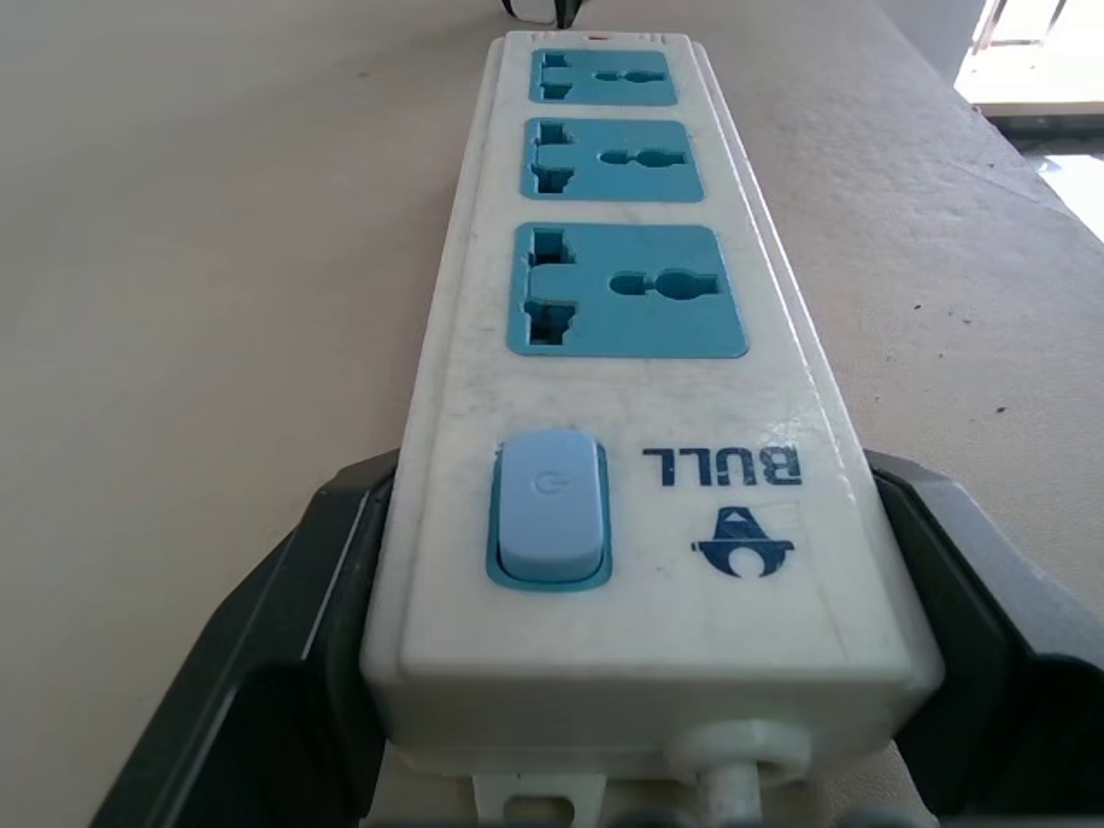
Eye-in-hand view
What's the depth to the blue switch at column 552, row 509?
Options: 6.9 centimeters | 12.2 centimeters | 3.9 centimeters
6.9 centimeters
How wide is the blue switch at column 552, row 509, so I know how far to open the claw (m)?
0.012 meters
